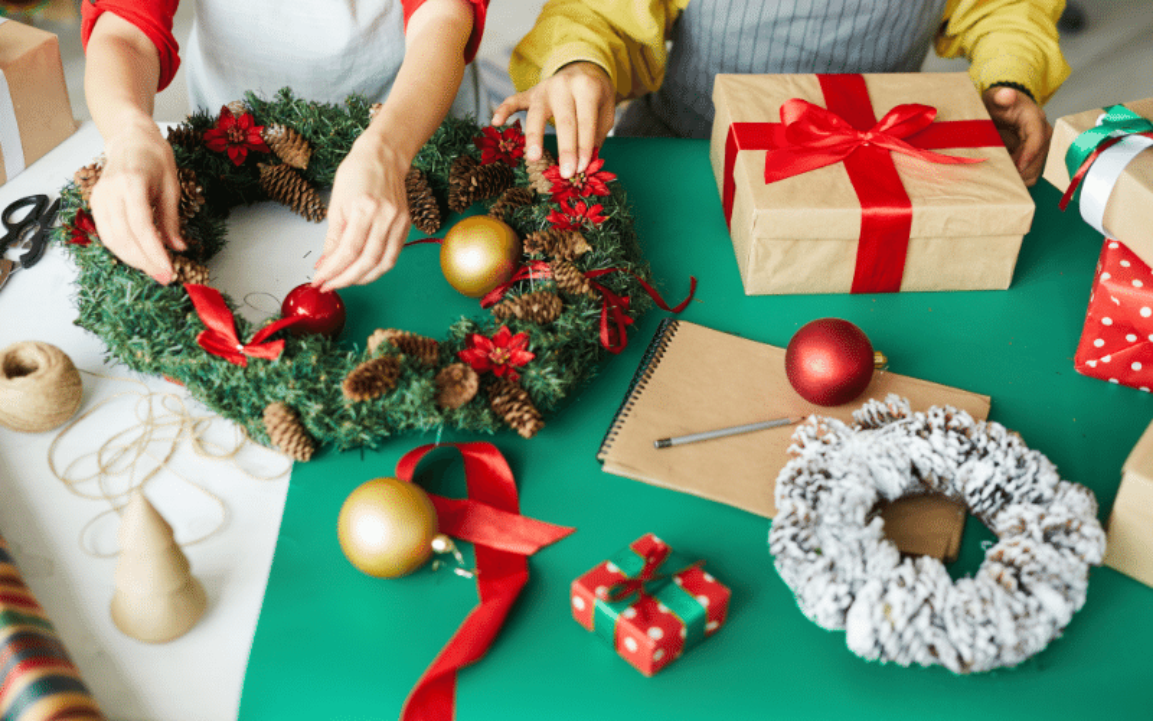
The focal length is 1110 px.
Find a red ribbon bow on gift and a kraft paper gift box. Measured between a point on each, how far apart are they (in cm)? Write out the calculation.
Red ribbon bow on gift: at (859, 162), depth ≈ 87.7 cm
Kraft paper gift box: at (866, 183), depth ≈ 85.6 cm
Gap across the image ≈ 2.0 cm
Depth gap = 87.7 − 85.6 = 2.1 cm
Total distance = √(gap across the image² + depth gap²) = √(2.0² + 2.1²) = 2.9 cm
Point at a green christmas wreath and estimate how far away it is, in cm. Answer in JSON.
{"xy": [391, 362], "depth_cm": 73.8}
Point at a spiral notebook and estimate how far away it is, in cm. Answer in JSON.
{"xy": [753, 460], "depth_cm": 76.0}
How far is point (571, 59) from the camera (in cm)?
100.1
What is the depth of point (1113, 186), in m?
0.75
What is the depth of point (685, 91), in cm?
117.3
